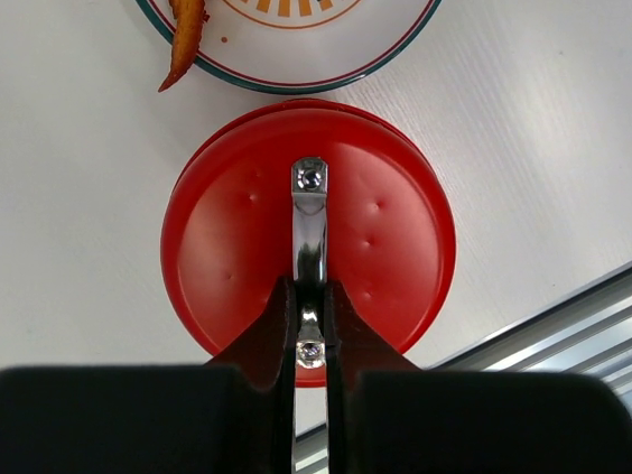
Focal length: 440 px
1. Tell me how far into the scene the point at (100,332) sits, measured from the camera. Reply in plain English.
The distance between the camera and the point at (100,332) comes out to 0.342 metres.
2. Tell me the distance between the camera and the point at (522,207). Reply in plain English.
The camera depth at the point at (522,207) is 0.316 metres.
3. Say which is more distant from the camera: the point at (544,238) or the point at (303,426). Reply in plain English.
Of the pair the point at (544,238) and the point at (303,426), the one farther out is the point at (303,426).
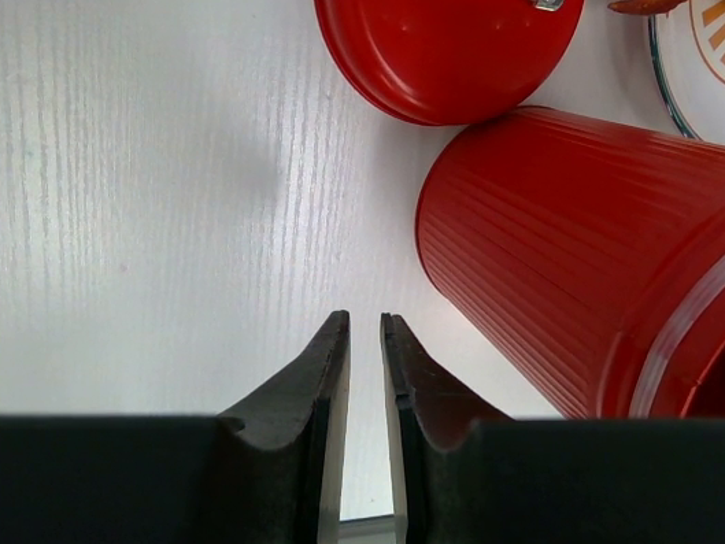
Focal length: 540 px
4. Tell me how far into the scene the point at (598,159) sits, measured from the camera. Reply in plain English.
The distance between the camera and the point at (598,159) comes out to 0.169 metres.
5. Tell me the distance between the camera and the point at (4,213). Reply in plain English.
The camera depth at the point at (4,213) is 0.198 metres.
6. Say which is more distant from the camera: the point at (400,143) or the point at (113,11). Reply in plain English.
Of the pair the point at (400,143) and the point at (113,11), the one farther out is the point at (400,143).
